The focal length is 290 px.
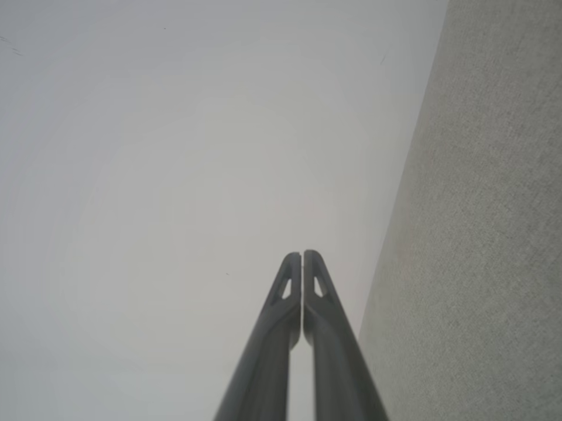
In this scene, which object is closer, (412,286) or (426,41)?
(412,286)

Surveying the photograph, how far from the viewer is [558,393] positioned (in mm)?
136

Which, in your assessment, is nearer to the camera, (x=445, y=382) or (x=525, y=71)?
(x=525, y=71)

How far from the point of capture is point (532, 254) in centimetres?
15.3

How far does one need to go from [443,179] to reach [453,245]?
6.3 cm

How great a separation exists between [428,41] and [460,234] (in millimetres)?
382

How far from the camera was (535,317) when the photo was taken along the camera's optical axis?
15.1 cm

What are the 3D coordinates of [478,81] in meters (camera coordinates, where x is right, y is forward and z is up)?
(0.152, 0.209, 0.099)

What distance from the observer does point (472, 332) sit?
20.6 cm

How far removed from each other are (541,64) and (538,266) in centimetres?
11.3

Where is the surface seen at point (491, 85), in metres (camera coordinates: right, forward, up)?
(0.149, 0.192, 0.089)

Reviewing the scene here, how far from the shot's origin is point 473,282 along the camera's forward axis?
0.206 metres

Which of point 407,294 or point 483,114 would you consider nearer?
point 483,114

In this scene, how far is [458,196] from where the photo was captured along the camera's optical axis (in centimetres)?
23.1

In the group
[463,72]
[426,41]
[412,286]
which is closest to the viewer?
[463,72]

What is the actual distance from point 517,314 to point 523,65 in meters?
0.151

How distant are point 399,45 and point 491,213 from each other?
1.253 ft

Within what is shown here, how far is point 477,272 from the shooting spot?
0.202m

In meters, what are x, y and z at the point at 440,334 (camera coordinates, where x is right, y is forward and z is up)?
(0.145, 0.253, -0.114)

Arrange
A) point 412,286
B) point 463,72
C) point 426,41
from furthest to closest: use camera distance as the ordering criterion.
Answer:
point 426,41 > point 412,286 > point 463,72

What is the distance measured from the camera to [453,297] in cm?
23.1

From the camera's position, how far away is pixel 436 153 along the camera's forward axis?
27.7cm

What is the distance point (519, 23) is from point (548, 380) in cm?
21.1
